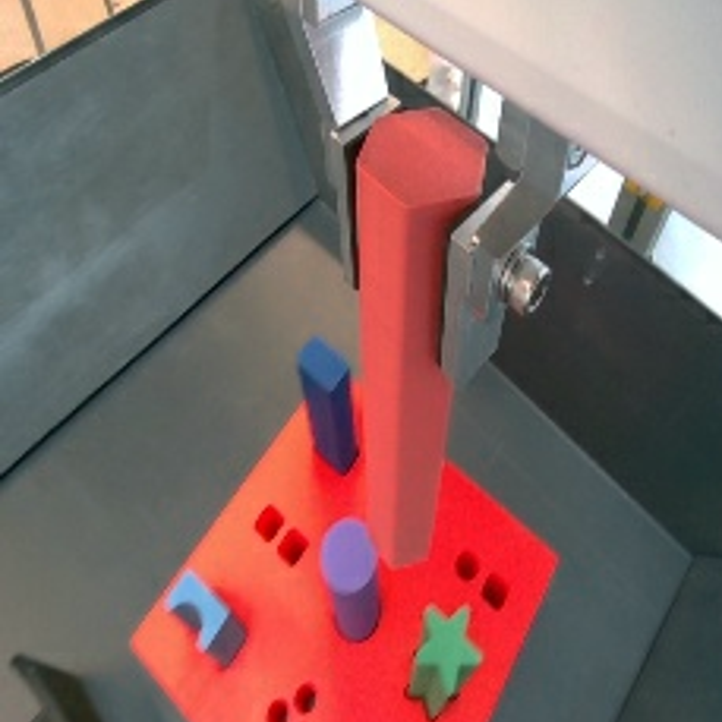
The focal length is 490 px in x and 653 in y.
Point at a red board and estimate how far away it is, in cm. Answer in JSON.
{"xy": [301, 710], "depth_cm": 34.3}
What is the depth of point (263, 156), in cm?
55.6
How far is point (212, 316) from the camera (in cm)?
52.6
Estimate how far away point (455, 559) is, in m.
0.38
